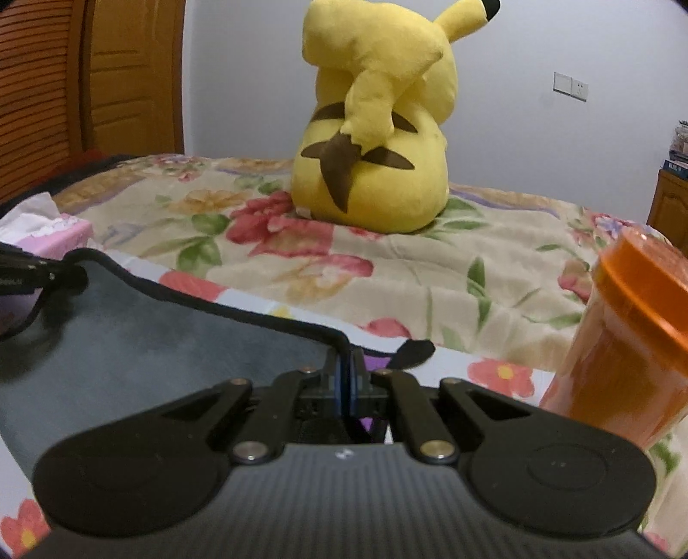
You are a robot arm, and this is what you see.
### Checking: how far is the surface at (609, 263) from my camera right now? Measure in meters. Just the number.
0.087

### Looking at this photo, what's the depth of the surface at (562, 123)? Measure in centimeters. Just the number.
100.7

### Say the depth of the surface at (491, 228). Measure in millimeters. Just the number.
468

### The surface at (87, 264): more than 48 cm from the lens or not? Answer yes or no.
No.

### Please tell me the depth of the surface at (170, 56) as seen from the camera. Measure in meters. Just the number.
1.202

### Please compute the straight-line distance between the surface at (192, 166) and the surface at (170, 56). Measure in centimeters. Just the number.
121.3

